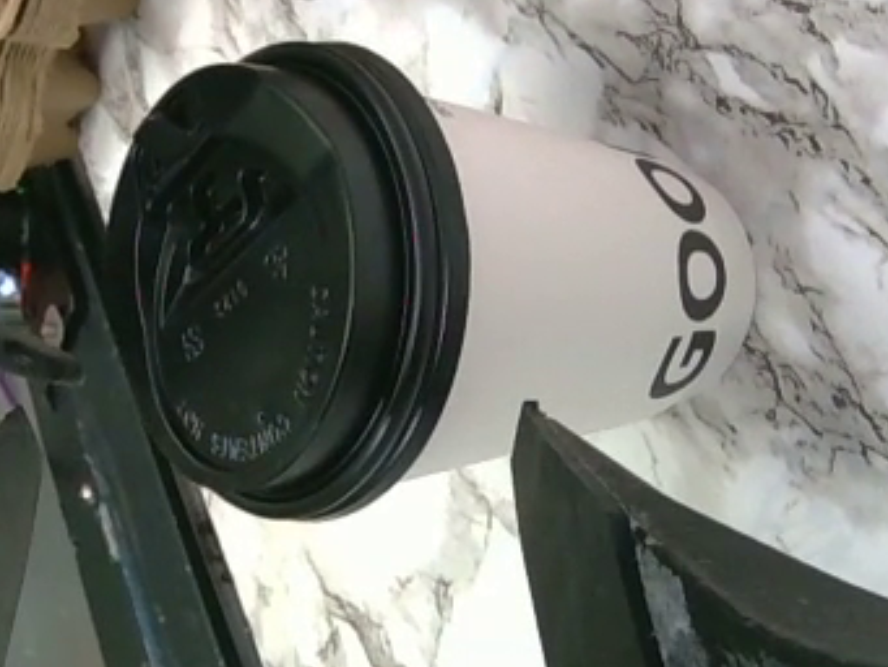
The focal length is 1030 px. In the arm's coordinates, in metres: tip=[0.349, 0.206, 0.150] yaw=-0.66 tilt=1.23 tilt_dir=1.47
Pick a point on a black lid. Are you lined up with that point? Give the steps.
Black lid: at (287, 251)
Spot straight below the gripper: (419, 436)
Gap right in the picture ≈ -0.019 m
Gap up in the picture ≈ 0.031 m
Picture right, in the arm's axes = (cos(yaw), sin(yaw)) = (cos(-0.66), sin(-0.66)) = (0.790, -0.613)
Picture up, in the arm's axes = (-sin(yaw), cos(yaw)) = (0.613, 0.790)
Move = gap right × picture right + gap up × picture up = -0.019 × (0.790, -0.613) + 0.031 × (0.613, 0.790) = (0.004, 0.036) m
New position = tip + move = (0.349, 0.206) + (0.004, 0.036) = (0.353, 0.242) m
Distance to move = √(0.004² + 0.036²) = 0.036 m
Lined up (within 0.02 m)? 0.036 ≥ 0.02, so no
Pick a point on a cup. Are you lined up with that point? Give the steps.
Cup: at (355, 267)
Spot straight below the gripper: (419, 436)
Gap right in the picture ≈ 0.000 m
Gap up in the picture ≈ 0.026 m
Picture right, in the arm's axes = (cos(yaw), sin(yaw)) = (cos(-0.66), sin(-0.66)) = (0.790, -0.613)
Picture up, in the arm's axes = (-sin(yaw), cos(yaw)) = (0.613, 0.790)
Move = gap right × picture right + gap up × picture up = 0.000 × (0.790, -0.613) + 0.026 × (0.613, 0.790) = (0.016, 0.021) m
New position = tip + move = (0.349, 0.206) + (0.016, 0.021) = (0.365, 0.227) m
Distance to move = √(0.016² + 0.021²) = 0.026 m
Lined up (within 0.02 m)? 0.026 ≥ 0.02, so no
